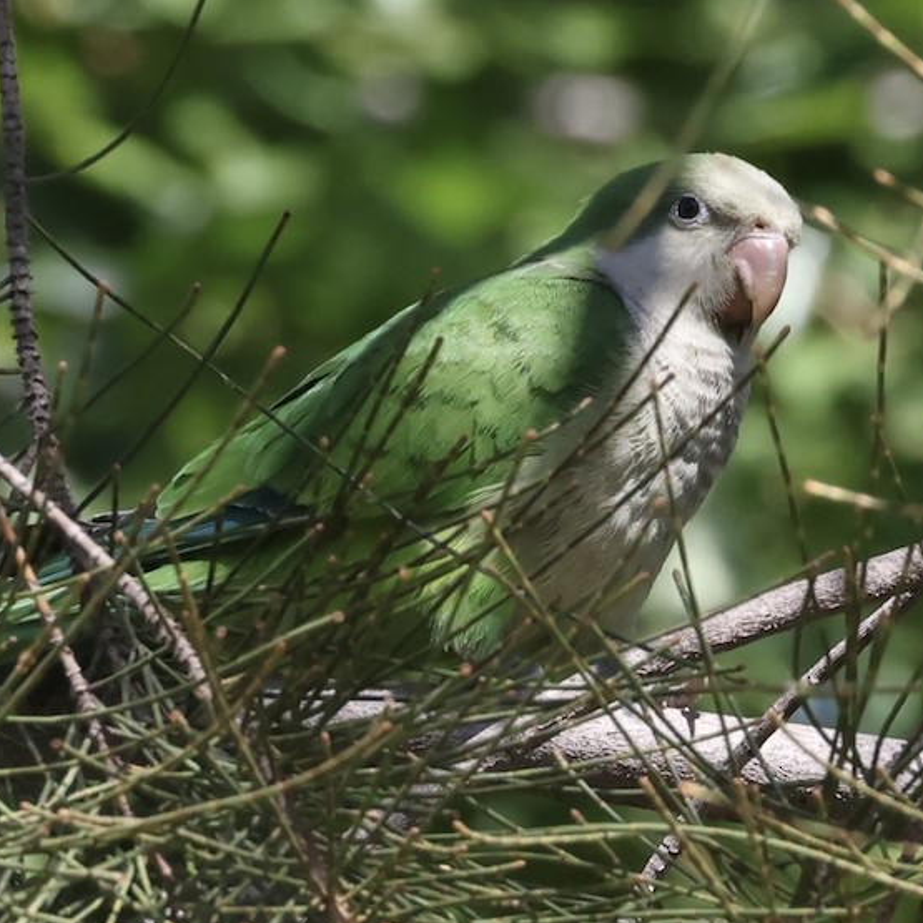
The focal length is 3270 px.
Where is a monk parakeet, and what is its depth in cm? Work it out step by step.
Pixel: (501, 429)
Endpoints: (213, 602), (800, 227)
Size in the image = √((800 − 213)² + (602 − 227)²) = 697 px
Actual size ≈ 16.5 cm
Distance = focal length × actual size / size in the image = 3270 × 16.5 / 697 = 77.4 cm
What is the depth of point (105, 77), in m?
0.972
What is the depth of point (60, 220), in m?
0.974
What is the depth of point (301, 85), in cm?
95.9
